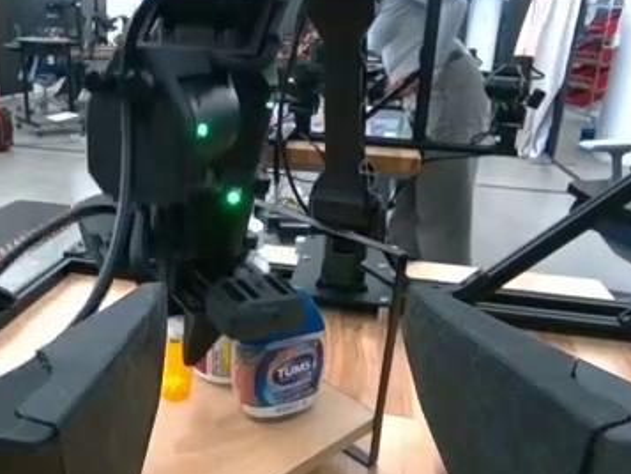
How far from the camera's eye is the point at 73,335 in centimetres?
7.9

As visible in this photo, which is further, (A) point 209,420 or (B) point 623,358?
(B) point 623,358

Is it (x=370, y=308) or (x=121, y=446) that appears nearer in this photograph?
(x=121, y=446)

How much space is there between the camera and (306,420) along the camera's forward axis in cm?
45.1

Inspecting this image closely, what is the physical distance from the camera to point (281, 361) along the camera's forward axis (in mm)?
422

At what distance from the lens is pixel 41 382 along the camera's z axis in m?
0.06

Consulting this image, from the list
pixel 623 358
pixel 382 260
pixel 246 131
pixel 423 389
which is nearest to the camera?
pixel 423 389

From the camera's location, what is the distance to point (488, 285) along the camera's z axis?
0.72 meters

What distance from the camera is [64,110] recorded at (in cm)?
529.0

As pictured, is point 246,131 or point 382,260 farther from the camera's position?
point 382,260

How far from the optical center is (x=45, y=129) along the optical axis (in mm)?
5171

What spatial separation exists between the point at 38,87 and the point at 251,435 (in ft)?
18.72

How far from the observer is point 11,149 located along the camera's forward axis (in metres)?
4.70

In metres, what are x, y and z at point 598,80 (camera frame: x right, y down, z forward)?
(2.127, -1.195, 4.574)

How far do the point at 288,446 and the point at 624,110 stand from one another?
14.897 ft

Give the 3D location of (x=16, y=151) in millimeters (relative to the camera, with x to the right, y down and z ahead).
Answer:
(-2591, -741, 4652)

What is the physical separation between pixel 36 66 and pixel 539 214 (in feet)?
14.75

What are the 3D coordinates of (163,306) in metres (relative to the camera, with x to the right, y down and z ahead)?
(-0.027, 0.012, 0.099)

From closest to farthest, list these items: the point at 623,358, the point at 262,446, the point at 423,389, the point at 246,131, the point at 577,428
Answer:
the point at 577,428 → the point at 423,389 → the point at 246,131 → the point at 262,446 → the point at 623,358

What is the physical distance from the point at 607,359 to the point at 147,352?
683 millimetres

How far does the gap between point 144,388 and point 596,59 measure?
16.879 feet

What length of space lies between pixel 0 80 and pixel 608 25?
202.03 inches

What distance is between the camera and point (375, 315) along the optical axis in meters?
0.71
